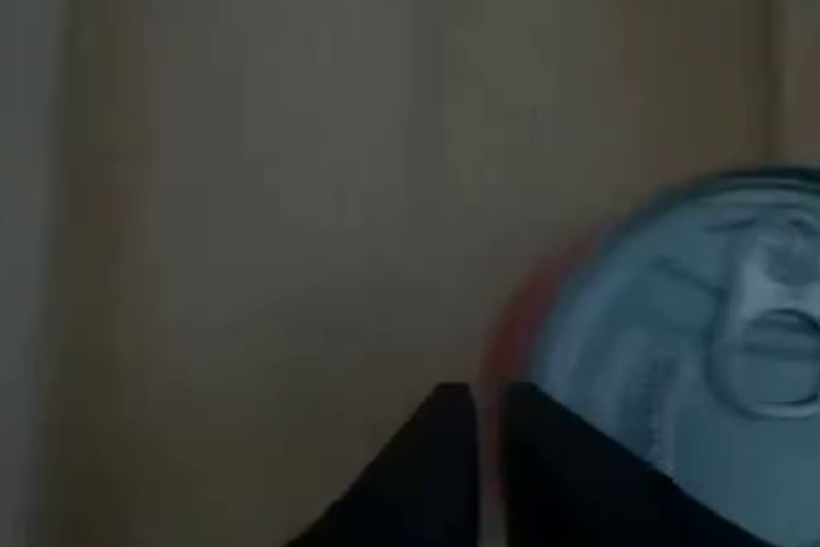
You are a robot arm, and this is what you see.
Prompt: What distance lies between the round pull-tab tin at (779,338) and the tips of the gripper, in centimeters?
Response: 5 cm

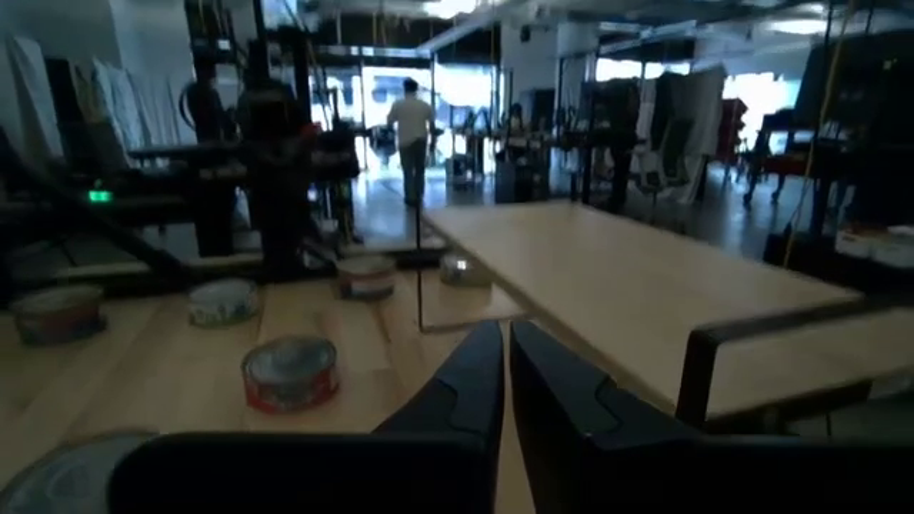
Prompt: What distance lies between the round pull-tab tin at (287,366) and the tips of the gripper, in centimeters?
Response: 36 cm

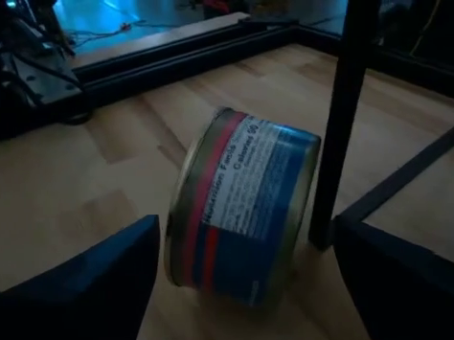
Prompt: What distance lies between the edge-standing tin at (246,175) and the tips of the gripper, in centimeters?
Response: 2 cm

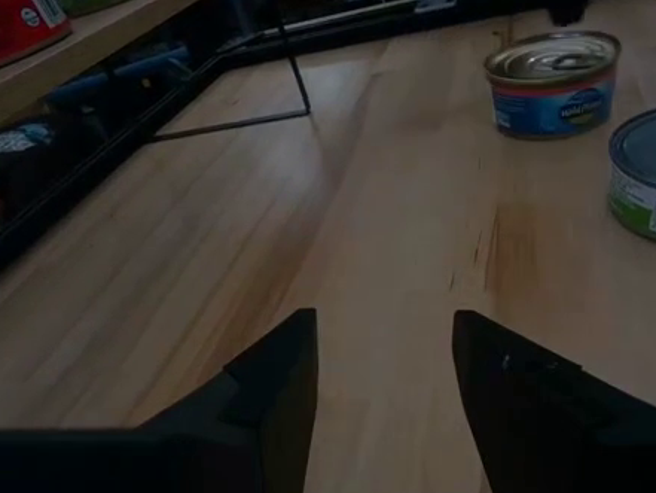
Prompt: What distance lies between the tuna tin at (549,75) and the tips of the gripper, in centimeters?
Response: 27 cm

